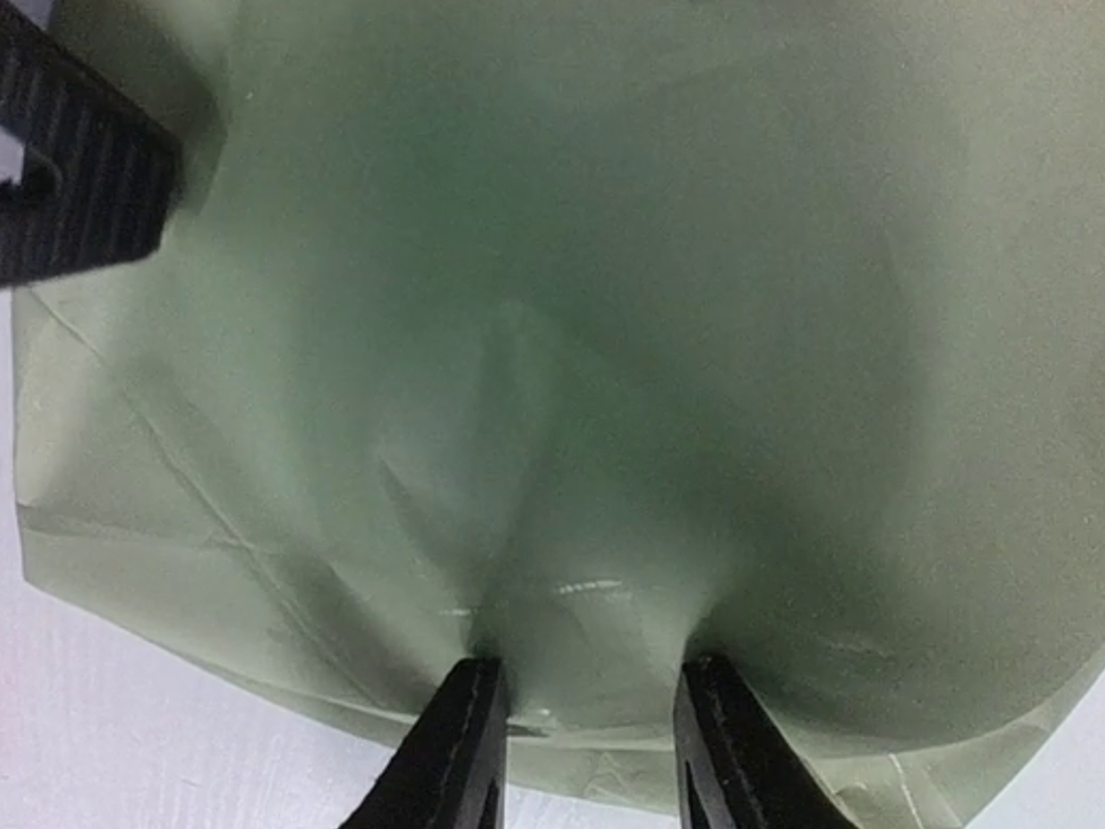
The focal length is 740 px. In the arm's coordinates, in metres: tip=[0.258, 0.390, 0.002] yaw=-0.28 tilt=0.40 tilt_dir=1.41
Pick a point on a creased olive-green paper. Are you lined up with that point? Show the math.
Creased olive-green paper: at (729, 227)
Going straight down, the gripper lands at: (606, 676)
Offset right in the picture: about 0.016 m
Offset up in the picture: about 0.063 m
Picture right, in the arm's axes = (cos(yaw), sin(yaw)) = (cos(-0.28), sin(-0.28)) = (0.961, -0.276)
Picture up, in the arm's axes = (-sin(yaw), cos(yaw)) = (0.276, 0.961)
Move = offset right * picture right + offset up * picture up = 0.016 * (0.961, -0.276) + 0.063 * (0.276, 0.961) = (0.033, 0.056) m
Goal = tip + move = (0.258, 0.390) + (0.033, 0.056) = (0.291, 0.446) m
Length of the move = sqrt(0.033^2 + 0.056^2) = 0.065 m
Lined up (within 0.02 m)? 0.065 >= 0.02, so no
